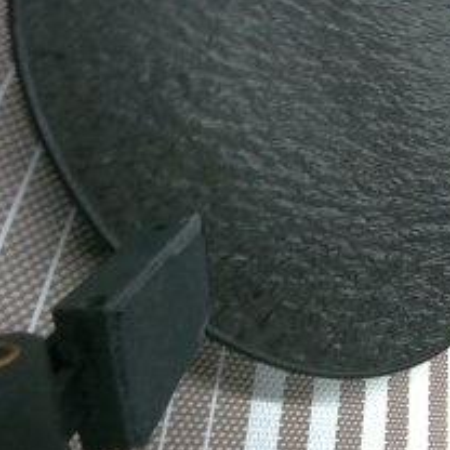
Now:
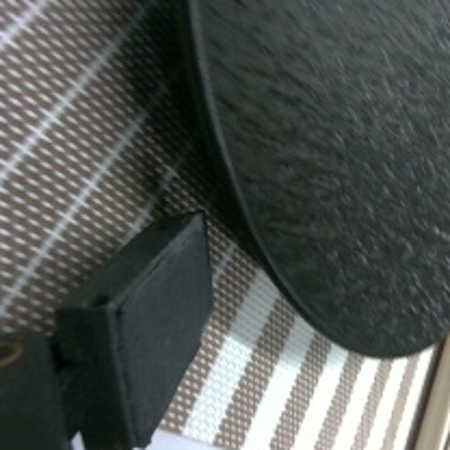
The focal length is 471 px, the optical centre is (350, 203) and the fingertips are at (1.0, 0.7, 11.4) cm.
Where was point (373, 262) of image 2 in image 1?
[362, 290]
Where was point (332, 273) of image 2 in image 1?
[312, 320]
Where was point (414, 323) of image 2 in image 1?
[429, 325]
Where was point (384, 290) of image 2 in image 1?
[383, 310]
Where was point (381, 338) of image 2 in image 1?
[389, 354]
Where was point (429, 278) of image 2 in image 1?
[438, 275]
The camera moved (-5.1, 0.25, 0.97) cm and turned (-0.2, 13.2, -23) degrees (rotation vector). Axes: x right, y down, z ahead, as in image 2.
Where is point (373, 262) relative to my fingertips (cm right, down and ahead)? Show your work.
In image 1: (362, 290)
Lens distortion: small
Without the rotation = (362, 290) rotated by (0.2, -13.2, 23) degrees = (219, 267)
Parallax in x = 219 − 373 = -154 px
Pixels from centre = 219 − 350 = -131 px
Depth = (focal length × move right − pixels from centre × move ahead) ÷ parallax = (471 × (-5.1) − (-131) × 0.97) ÷ (-154) = (-2402.1 − (-127.07)) ÷ (-154) = -2275.03 ÷ (-154) = 14.8 cm
Right of the camera = (x − centre x) × depth ÷ focal length = (373 − 350) × 14.8 ÷ 471 = 0.7 cm
Down from the camera = (y − centre y) × depth ÷ focal length = (262 − 203) × 14.8 ÷ 471 = 1.9 cm
From the fingertips = (right, down, depth) − fingertips = (0.7, 1.9, 14.8) − (1.0, 0.7, 11.4) = (-0.3, 1.2, 3.4) cm
Between the fingers? no
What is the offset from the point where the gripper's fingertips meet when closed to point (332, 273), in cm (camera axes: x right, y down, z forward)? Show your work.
In image 1: (312, 320)
Lens distortion: small
Without the rotation = (312, 320) rotated by (0.2, -13.2, 23) degrees = (156, 277)
Parallax in x = 156 − 332 = -176 px
Pixels from centre = 156 − 350 = -194 px
Depth = (focal length × move right − pixels from centre × move ahead) ÷ parallax = (471 × (-5.1) − (-194) × 0.97) ÷ (-176) = (-2402.1 − (-188.18)) ÷ (-176) = -2213.92 ÷ (-176) = 12.6 cm
Right of the camera = (x − centre x) × depth ÷ focal length = (332 − 350) × 12.6 ÷ 471 = -0.5 cm
Down from the camera = (y − centre y) × depth ÷ focal length = (273 − 203) × 12.6 ÷ 471 = 1.9 cm
From the fingertips = (right, down, depth) − fingertips = (-0.5, 1.9, 12.6) − (1.0, 0.7, 11.4) = (-1.5, 1.2, 1.2) cm
Between the fingers? maybe
